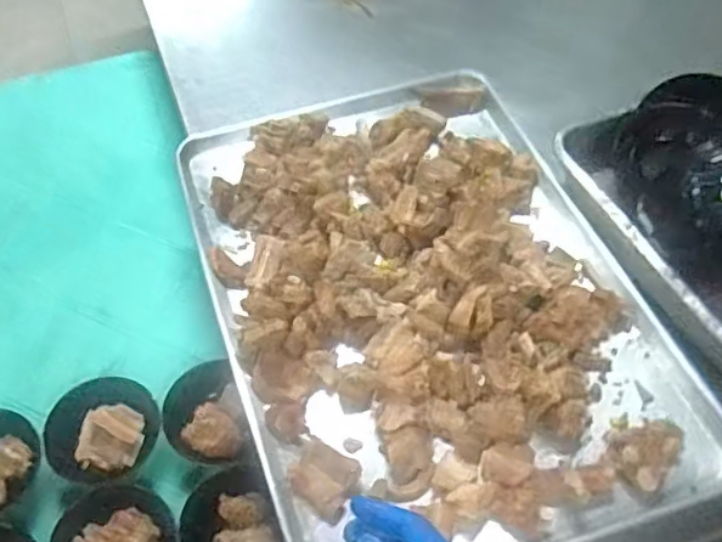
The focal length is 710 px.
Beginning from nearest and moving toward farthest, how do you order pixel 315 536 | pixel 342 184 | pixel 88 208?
pixel 315 536
pixel 342 184
pixel 88 208

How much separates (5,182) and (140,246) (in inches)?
10.29

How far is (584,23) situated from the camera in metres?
1.232

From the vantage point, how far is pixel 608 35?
1211 millimetres

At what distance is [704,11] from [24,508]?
1.245m

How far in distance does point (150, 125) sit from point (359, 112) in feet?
1.235

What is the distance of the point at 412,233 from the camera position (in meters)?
0.875

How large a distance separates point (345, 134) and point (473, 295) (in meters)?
0.322

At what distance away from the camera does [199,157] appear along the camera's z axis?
97.3cm

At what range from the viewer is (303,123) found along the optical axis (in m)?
0.992

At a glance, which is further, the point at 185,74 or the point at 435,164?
the point at 185,74

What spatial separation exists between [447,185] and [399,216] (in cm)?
7.1

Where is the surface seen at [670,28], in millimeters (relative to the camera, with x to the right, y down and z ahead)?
(488, -383, 1210)

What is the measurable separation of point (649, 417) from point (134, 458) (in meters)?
0.580

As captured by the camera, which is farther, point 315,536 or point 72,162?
point 72,162

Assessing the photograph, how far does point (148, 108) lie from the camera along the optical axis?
47.01 inches

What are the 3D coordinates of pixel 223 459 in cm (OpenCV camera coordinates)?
(-16.6, 22.8, 83.7)

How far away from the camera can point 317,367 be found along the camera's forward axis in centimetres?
77.9

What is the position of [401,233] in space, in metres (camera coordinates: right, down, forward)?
(0.048, -0.044, 0.877)

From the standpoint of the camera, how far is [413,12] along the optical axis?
3.938 feet

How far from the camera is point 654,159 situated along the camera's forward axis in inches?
36.30

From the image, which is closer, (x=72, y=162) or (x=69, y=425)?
(x=69, y=425)

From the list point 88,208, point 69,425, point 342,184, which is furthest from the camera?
point 88,208
